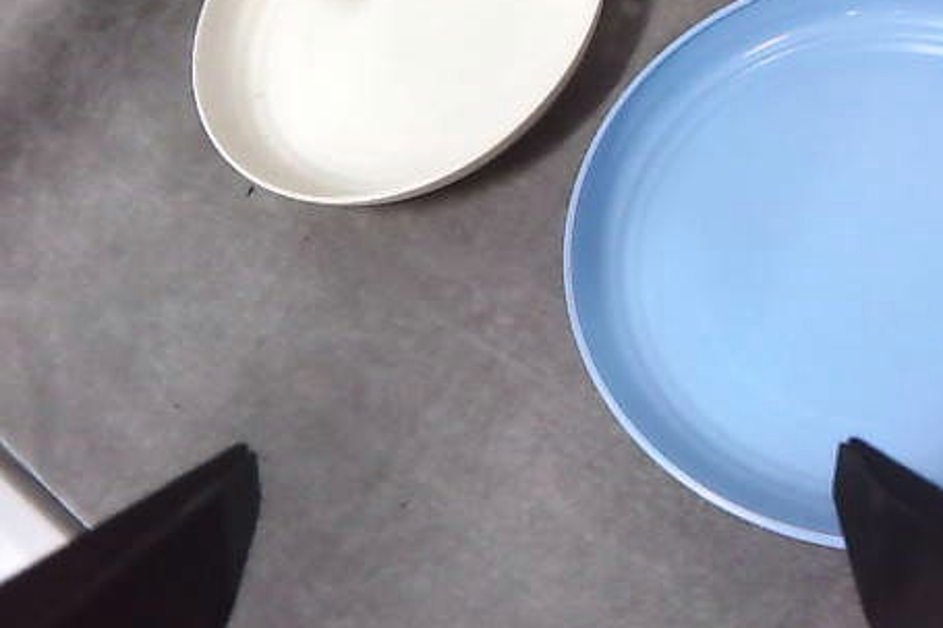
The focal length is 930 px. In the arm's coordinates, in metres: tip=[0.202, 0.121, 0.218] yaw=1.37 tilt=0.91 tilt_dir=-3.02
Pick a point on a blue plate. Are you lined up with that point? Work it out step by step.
Blue plate: at (883, 210)
Spot straight below the gripper: (786, 623)
Offset right in the picture ≈ 0.048 m
Offset up in the picture ≈ 0.129 m
Picture right, in the arm's axes = (cos(yaw), sin(yaw)) = (cos(1.37), sin(1.37)) = (0.199, 0.980)
Picture up, in the arm's axes = (-sin(yaw), cos(yaw)) = (-0.980, 0.199)
Move = offset right · picture right + offset up · picture up = 0.048 · (0.199, 0.980) + 0.129 · (-0.980, 0.199) = (-0.117, 0.073) m
New position = tip + move = (0.202, 0.121) + (-0.117, 0.073) = (0.085, 0.194) m
Distance to move = √((-0.117)² + 0.073²) = 0.138 m
Lined up (within 0.02 m)? 0.138 ≥ 0.02, so no
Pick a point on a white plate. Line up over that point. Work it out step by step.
White plate: at (372, 65)
Spot straight below the gripper: (786, 623)
Offset right in the picture ≈ -0.158 m
Offset up in the picture ≈ 0.238 m
Picture right, in the arm's axes = (cos(yaw), sin(yaw)) = (cos(1.37), sin(1.37)) = (0.199, 0.980)
Picture up, in the arm's axes = (-sin(yaw), cos(yaw)) = (-0.980, 0.199)
Move = offset right · picture right + offset up · picture up = -0.158 · (0.199, 0.980) + 0.238 · (-0.980, 0.199) = (-0.265, -0.107) m
New position = tip + move = (0.202, 0.121) + (-0.265, -0.107) = (-0.063, 0.014) m
Distance to move = √((-0.265)² + (-0.107)²) = 0.286 m
Lined up already (within 0.02 m)? 0.286 ≥ 0.02, so no
